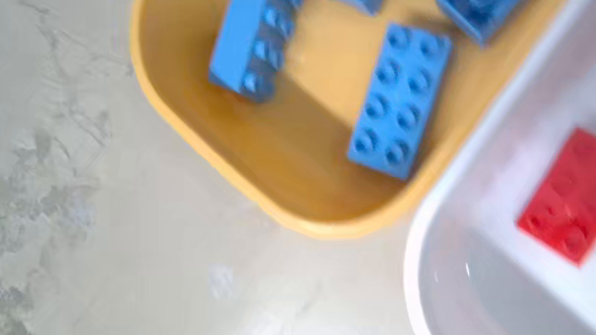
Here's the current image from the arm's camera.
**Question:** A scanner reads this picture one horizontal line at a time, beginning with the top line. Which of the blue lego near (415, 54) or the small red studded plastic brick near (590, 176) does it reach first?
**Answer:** the blue lego

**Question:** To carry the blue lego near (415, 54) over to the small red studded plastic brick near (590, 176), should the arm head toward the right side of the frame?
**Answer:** yes

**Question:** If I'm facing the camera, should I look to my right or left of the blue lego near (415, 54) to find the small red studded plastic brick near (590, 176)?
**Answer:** left

